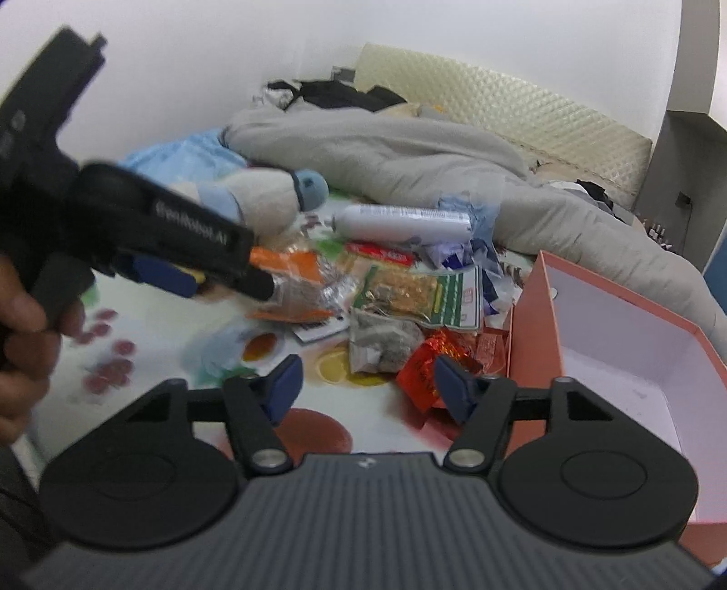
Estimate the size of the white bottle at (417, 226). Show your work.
Actual size ≈ 22.2 cm
Edges: (332, 220), (471, 230)
Size in pixels = √((471 - 332)² + (230 - 220)²) = 139 px
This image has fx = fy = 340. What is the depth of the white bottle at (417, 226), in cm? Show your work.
Distance = focal length · actual size / size in pixels = 340 · 22.2 / 139 = 54.3 cm
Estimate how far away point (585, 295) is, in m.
0.377
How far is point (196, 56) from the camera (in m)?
1.180
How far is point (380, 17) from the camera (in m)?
1.623
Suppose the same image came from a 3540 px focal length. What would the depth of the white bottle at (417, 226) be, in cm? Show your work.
Distance = focal length · actual size / size in pixels = 3540 · 22.2 / 139 = 565.4 cm
